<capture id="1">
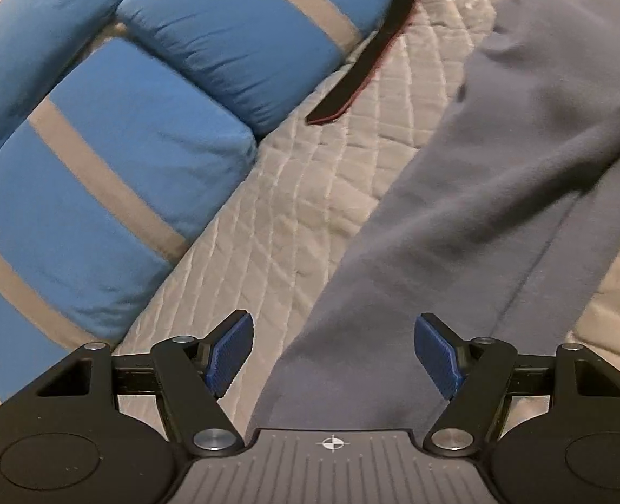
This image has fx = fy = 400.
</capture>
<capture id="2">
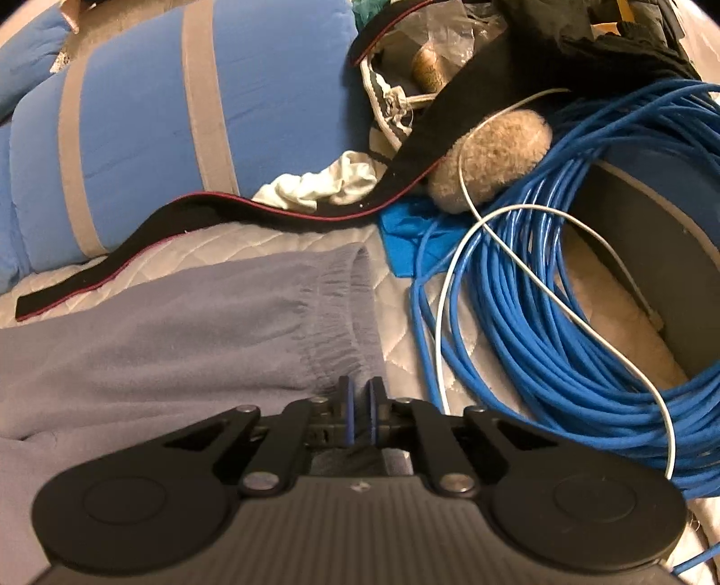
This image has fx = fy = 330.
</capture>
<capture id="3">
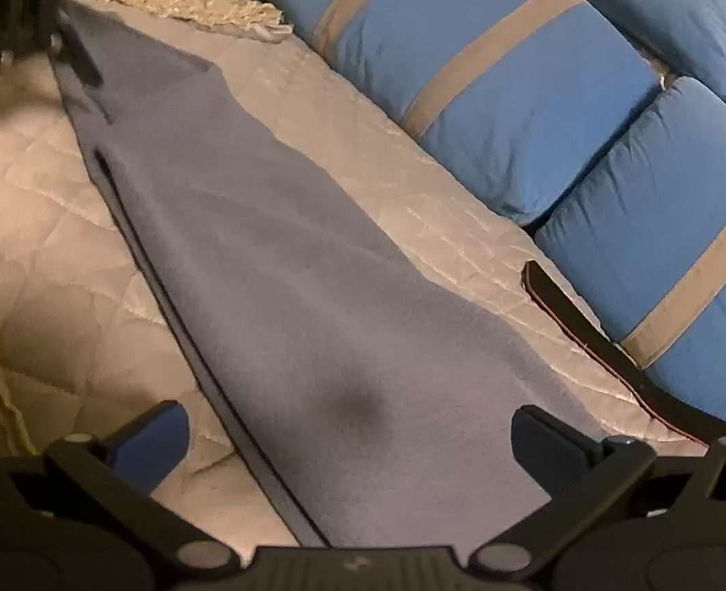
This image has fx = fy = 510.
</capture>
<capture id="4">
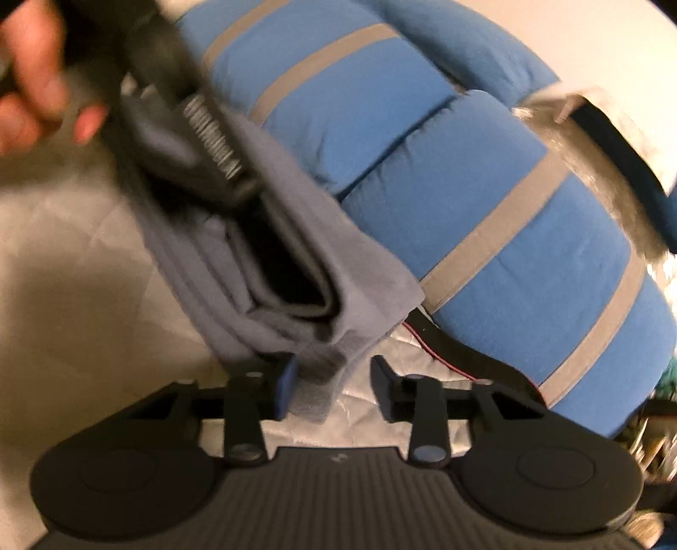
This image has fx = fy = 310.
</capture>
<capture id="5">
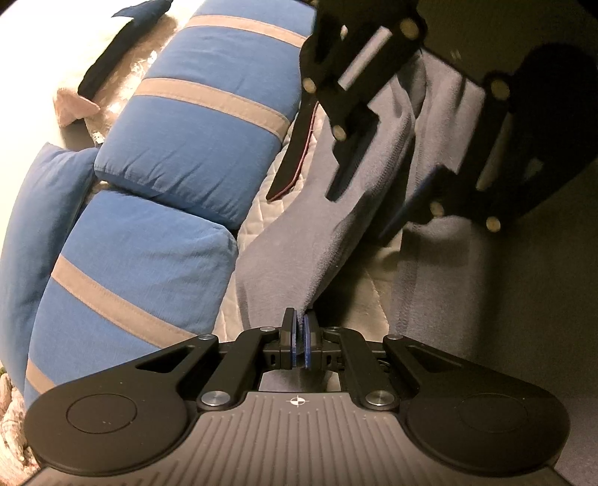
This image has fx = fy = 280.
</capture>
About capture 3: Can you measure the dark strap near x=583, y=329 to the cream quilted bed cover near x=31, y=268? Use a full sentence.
A string stretched from the dark strap near x=583, y=329 to the cream quilted bed cover near x=31, y=268 would measure 46.7 cm.

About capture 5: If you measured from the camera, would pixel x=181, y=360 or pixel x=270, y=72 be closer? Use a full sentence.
Between pixel x=181, y=360 and pixel x=270, y=72, the one that comes first in depth is pixel x=181, y=360.

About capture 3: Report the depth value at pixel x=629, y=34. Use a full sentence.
In camera coordinates, pixel x=629, y=34 has a depth of 62.1 cm.

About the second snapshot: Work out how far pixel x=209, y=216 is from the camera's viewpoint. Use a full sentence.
In camera coordinates, pixel x=209, y=216 has a depth of 33.2 cm.

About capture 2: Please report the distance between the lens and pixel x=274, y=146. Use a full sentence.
Relative to the camera, pixel x=274, y=146 sits at a depth of 33.1 cm.

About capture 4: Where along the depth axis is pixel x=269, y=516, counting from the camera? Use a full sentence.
Along the camera's viewing axis, pixel x=269, y=516 is 3.9 cm out.

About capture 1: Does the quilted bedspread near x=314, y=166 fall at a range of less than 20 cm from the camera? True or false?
false

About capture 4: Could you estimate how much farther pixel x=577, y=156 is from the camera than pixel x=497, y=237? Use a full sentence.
How much farther pixel x=577, y=156 is than pixel x=497, y=237 from the camera: 6.0 cm.

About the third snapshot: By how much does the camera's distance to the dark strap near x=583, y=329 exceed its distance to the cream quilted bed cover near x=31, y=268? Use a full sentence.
The range offset of the dark strap near x=583, y=329 beyond the cream quilted bed cover near x=31, y=268 is 29.8 cm.

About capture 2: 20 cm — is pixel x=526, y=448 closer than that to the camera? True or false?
true

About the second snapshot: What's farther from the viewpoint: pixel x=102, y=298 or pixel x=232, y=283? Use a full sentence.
When pixel x=102, y=298 and pixel x=232, y=283 are compared by camera distance, the farther is pixel x=102, y=298.

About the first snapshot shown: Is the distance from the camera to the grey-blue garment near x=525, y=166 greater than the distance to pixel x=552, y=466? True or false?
true

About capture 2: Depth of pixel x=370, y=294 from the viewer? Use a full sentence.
Judging by eye, pixel x=370, y=294 is 23.7 cm from the camera.

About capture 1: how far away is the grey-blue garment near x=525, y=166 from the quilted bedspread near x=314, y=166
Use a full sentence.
The grey-blue garment near x=525, y=166 lies at a distance from the quilted bedspread near x=314, y=166 of about 24.8 cm.

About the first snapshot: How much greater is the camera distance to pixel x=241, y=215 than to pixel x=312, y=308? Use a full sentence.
The difference in camera distance, pixel x=241, y=215 minus pixel x=312, y=308, is 17.4 cm.

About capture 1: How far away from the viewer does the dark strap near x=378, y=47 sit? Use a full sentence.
The distance between the lens and the dark strap near x=378, y=47 is 47.0 cm.

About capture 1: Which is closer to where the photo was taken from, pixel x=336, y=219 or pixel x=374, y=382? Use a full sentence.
Looking at pixel x=336, y=219 and pixel x=374, y=382, the camera sits closer to pixel x=374, y=382.

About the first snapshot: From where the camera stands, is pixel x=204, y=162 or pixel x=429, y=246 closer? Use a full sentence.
Between pixel x=204, y=162 and pixel x=429, y=246, the lens is nearest to pixel x=429, y=246.

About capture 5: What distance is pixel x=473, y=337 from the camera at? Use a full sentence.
The estimated depth of pixel x=473, y=337 from the camera is 8.9 cm.

